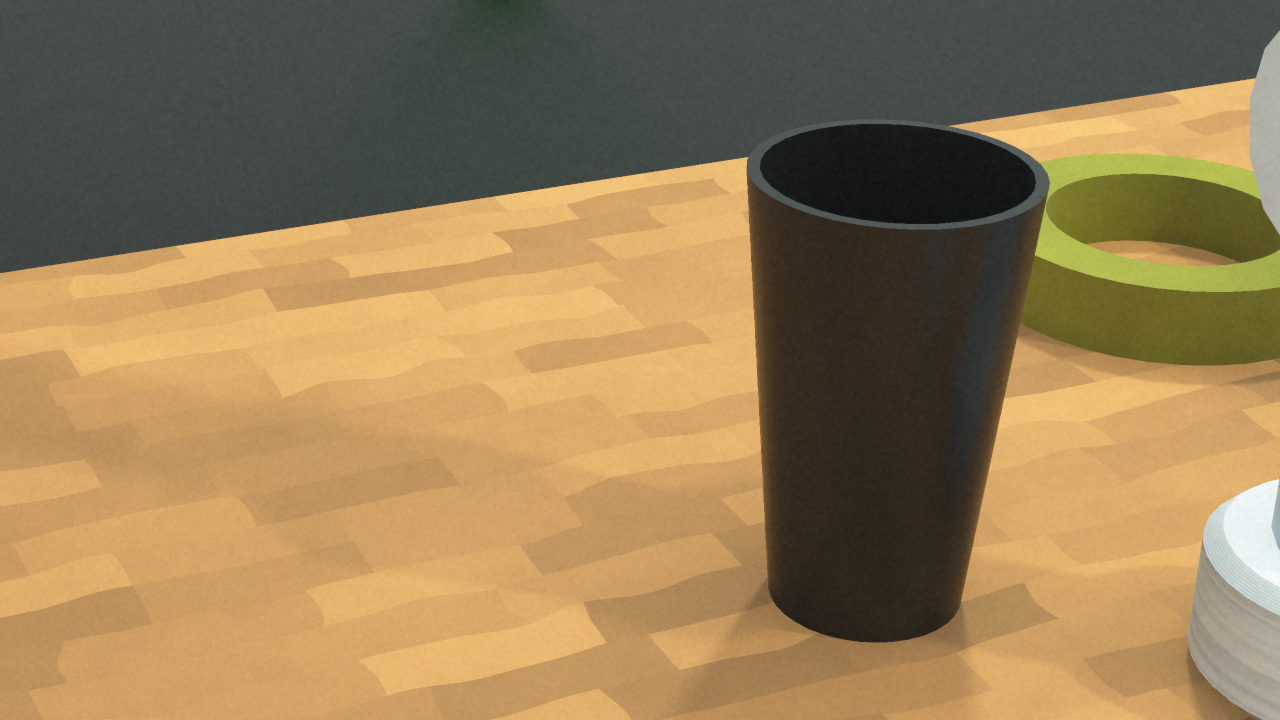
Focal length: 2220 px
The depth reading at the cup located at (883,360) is 0.48m.
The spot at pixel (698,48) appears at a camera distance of 3.24m.
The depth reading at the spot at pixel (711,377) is 0.65m.
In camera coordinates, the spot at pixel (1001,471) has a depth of 0.60m.
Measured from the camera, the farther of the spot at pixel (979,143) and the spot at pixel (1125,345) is the spot at pixel (1125,345).
